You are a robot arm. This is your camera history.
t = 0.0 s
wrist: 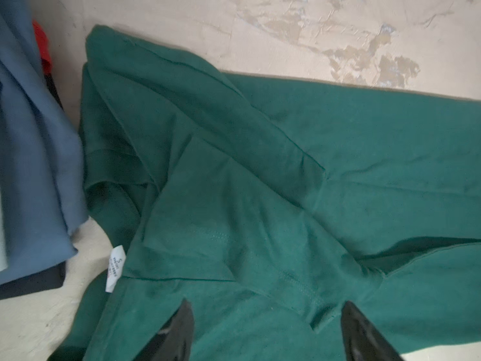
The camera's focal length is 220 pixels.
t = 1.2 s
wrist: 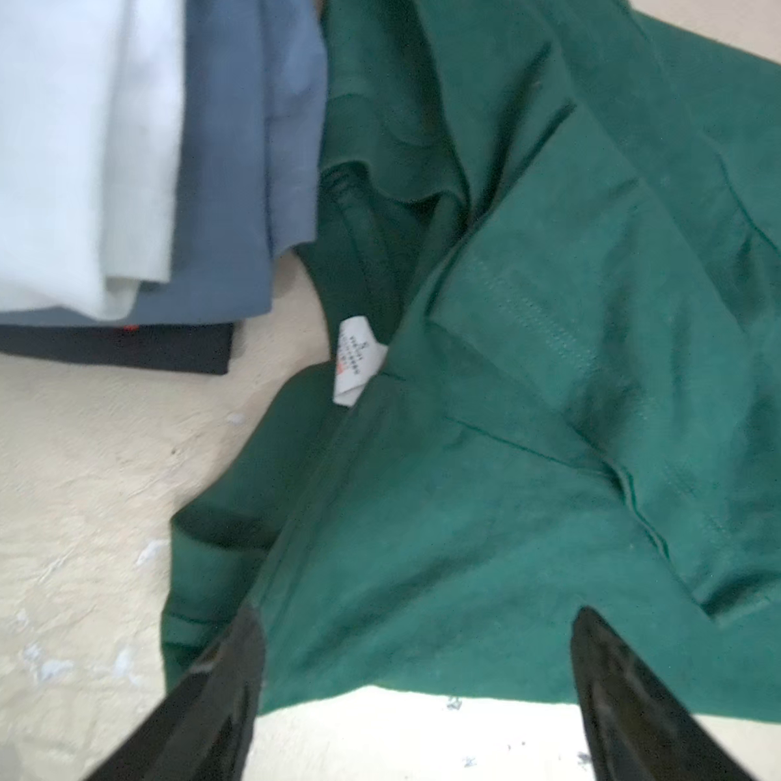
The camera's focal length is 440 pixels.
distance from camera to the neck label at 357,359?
Depth: 145 millimeters.
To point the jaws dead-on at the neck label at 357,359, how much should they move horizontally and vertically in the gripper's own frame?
19 millimeters left and 28 millimeters up, roughly.
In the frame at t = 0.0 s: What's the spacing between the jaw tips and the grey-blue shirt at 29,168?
The grey-blue shirt at 29,168 is 182 millimeters away.
